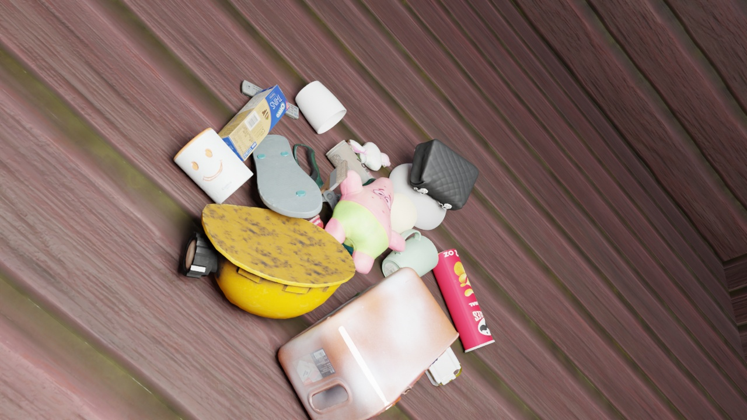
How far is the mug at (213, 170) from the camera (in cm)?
90.1
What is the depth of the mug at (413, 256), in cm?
112.0
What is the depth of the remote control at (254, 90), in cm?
112.1
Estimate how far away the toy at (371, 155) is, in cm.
124.4
